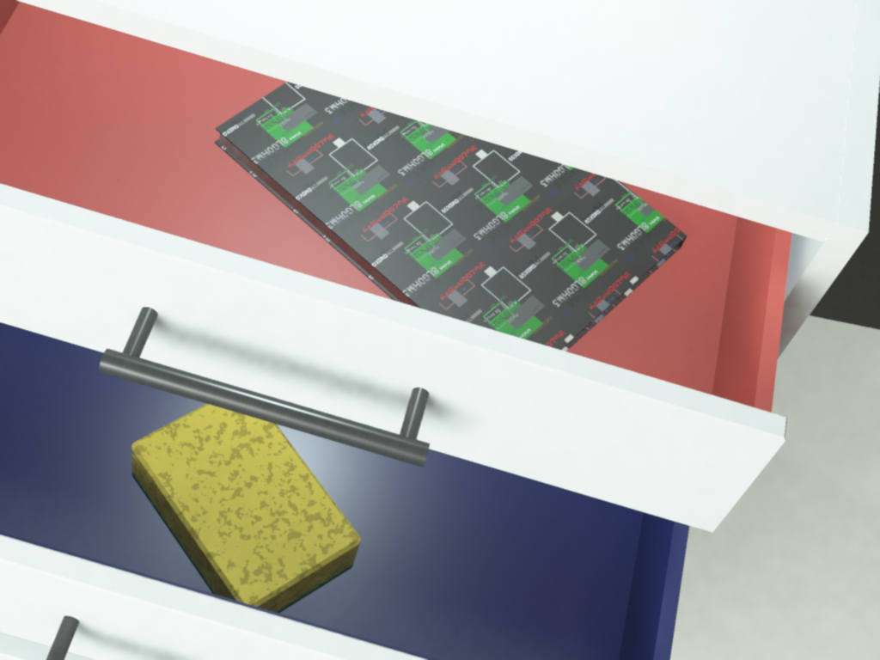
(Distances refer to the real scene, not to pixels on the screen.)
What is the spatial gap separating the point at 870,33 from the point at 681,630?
0.587 m

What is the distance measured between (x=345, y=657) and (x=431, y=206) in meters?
0.237

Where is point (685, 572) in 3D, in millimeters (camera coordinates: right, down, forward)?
(204, 202, 1184)

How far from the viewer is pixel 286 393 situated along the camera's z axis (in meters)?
0.662

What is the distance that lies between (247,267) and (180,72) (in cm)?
21.5

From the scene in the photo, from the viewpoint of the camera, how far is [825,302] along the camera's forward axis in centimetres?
237.0

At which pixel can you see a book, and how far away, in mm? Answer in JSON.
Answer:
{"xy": [453, 214], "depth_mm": 735}

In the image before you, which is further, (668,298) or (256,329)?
(668,298)

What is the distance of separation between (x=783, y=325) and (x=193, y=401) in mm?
321

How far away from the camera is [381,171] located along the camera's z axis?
742 millimetres

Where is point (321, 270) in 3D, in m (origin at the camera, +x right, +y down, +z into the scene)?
(-0.060, -0.030, 0.716)

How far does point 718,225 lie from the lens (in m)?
0.779

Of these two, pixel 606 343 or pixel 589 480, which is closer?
pixel 589 480

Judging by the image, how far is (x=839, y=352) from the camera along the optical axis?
4.390ft

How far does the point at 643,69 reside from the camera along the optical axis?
0.679m

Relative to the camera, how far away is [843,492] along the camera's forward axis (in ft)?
4.115

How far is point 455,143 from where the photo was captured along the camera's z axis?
76.2 cm

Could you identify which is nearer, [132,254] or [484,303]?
[132,254]
